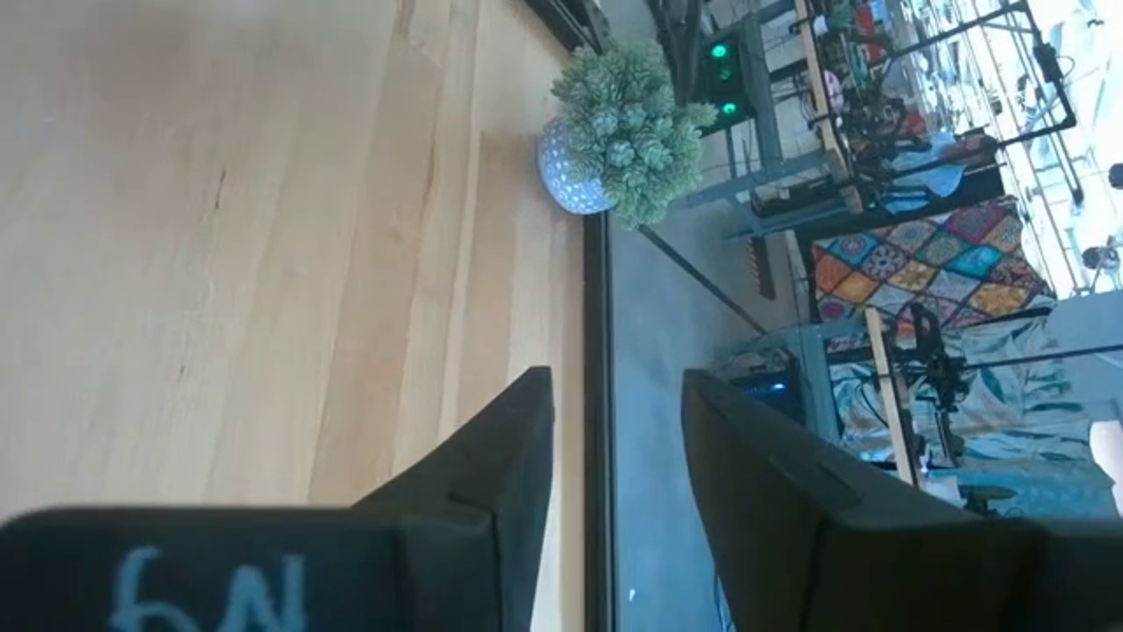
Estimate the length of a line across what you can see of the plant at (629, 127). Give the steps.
True size ≈ 13.9 cm
Endpoints: (571, 66), (688, 189)
Apparent size = √((688 − 571)² + (189 − 66)²) = 170 px
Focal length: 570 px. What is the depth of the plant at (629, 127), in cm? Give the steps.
Distance = focal length × true size ÷ apparent size = 570 × 13.9 ÷ 170 = 46.6 cm
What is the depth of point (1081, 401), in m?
3.108
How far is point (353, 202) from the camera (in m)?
0.340
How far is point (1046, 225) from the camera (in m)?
3.416
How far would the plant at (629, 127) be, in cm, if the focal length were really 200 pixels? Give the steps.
Distance = focal length × true size ÷ apparent size = 200 × 13.9 ÷ 170 = 16.4 cm
